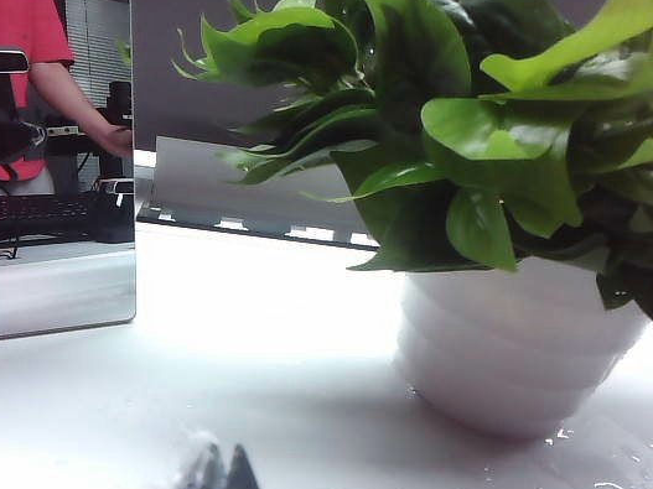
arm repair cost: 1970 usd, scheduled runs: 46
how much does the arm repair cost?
1970 usd
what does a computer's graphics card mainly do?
renders images for the display
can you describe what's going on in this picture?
a leafy green plant in a white ridged pot sits on a bright white tabletop. on the left there's a mirror-like panel reflecting a person in a red shirt and a dark keyboard. the tips of a dark gripper poke in at the bottom edge.
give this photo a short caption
leafy green plant beside a mirror
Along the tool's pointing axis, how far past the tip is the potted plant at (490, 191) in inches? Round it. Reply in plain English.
It's 5 inches.
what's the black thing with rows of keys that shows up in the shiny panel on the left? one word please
keyboard
